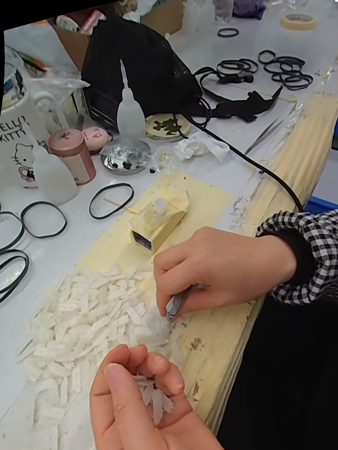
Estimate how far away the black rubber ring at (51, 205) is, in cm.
31.1
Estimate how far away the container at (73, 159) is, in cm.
33.2
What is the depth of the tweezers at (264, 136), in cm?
40.6
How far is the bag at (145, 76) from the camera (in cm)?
40.2
